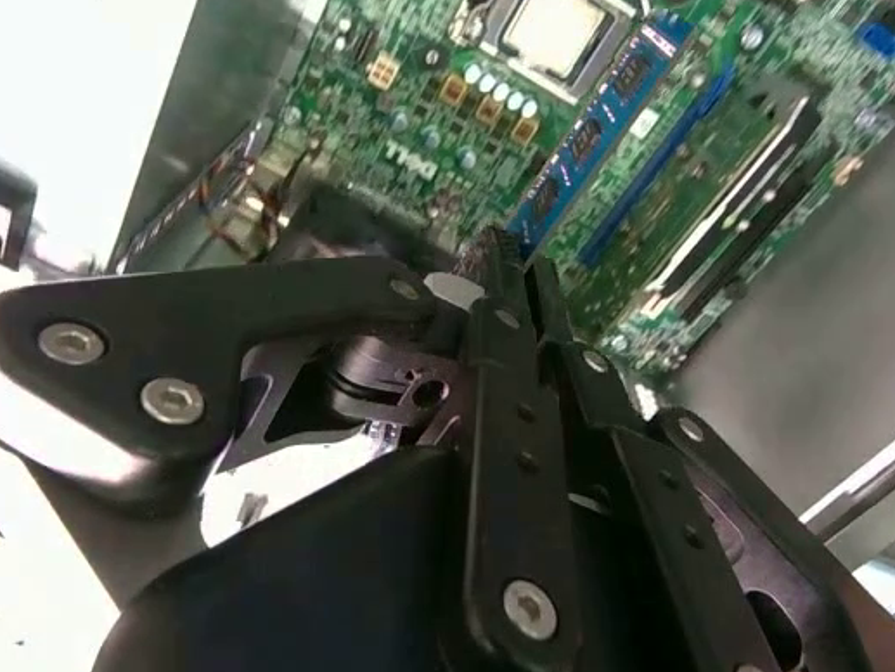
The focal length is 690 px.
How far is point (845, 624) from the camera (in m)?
0.09
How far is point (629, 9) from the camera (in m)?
0.28
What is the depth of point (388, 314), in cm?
10.8
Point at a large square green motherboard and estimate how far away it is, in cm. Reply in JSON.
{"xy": [641, 92], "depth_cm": 14.8}
